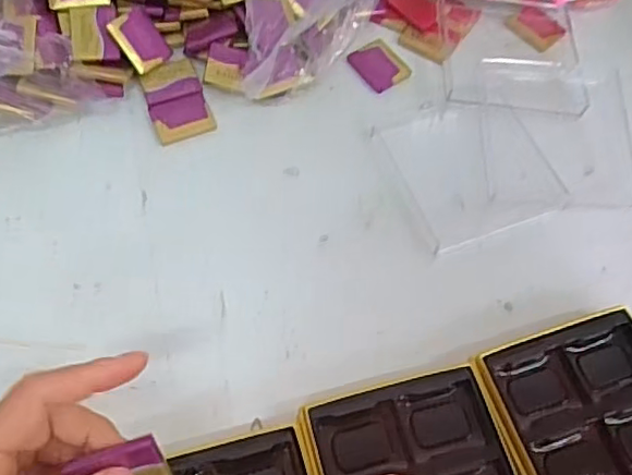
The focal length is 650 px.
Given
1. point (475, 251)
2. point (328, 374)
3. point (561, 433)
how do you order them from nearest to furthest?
point (561, 433)
point (328, 374)
point (475, 251)

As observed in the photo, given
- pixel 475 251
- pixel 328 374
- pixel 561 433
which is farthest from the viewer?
pixel 475 251

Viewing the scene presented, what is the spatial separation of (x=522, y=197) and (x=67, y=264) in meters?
0.295

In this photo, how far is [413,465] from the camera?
328mm

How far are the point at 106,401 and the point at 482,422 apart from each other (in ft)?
0.659

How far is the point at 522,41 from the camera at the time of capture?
50.7 cm

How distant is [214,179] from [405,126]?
0.138 meters

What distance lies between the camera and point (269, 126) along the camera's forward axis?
0.451m

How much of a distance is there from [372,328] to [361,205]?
0.084 m

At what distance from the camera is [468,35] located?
0.504 m

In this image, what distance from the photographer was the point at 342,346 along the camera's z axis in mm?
384

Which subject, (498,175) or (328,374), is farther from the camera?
(498,175)

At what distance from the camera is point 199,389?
0.363 metres

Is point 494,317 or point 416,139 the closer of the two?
point 494,317

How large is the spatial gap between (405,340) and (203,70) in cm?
23.7

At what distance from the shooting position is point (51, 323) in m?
0.378

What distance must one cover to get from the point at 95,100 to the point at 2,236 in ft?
0.363

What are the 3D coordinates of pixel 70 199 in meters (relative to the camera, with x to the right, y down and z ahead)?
(-0.158, -0.024, 0.418)

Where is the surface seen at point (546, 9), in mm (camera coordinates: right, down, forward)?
(181, -179, 510)

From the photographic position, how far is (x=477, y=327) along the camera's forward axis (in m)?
0.392

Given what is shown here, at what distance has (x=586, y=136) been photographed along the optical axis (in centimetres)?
45.2

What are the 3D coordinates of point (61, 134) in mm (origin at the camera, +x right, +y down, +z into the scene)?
(-172, -70, 438)
